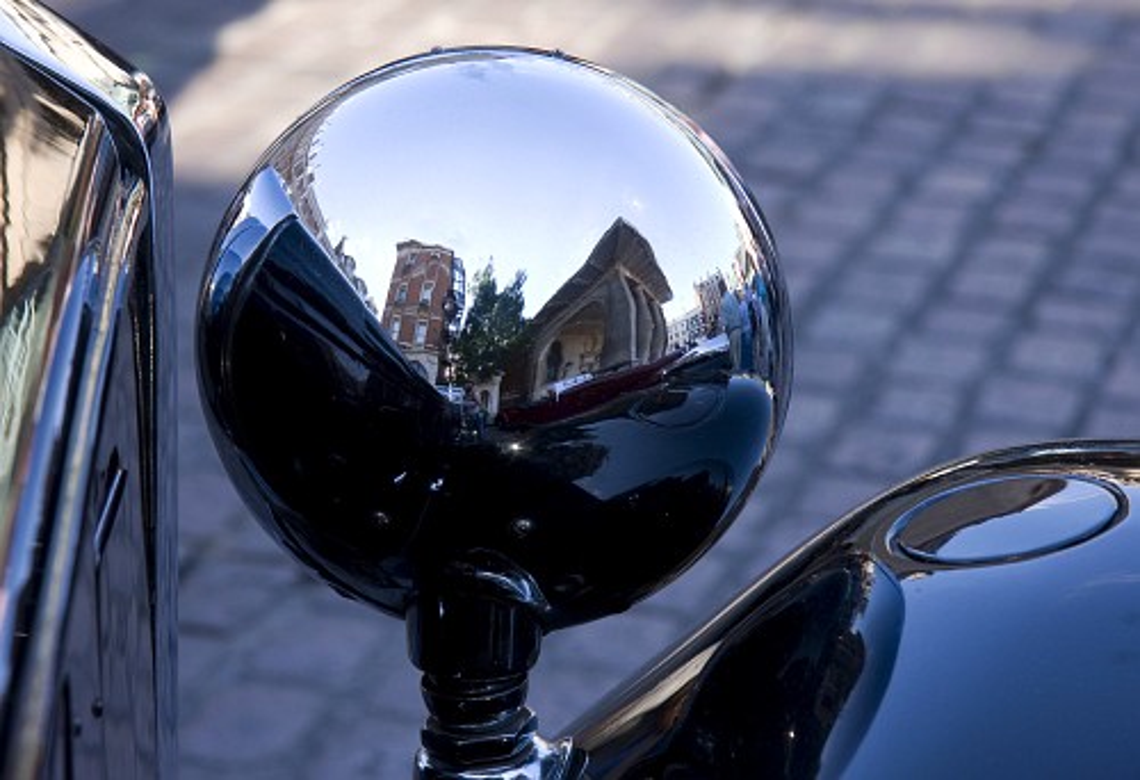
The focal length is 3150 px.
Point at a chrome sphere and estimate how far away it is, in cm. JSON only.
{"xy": [495, 336], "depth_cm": 99.5}
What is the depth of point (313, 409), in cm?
100.4
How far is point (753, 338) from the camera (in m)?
1.05
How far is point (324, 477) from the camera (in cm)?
101.1
